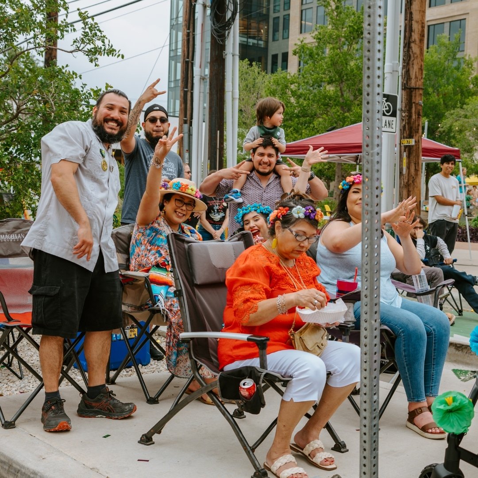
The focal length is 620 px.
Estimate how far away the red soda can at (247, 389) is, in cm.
282.6
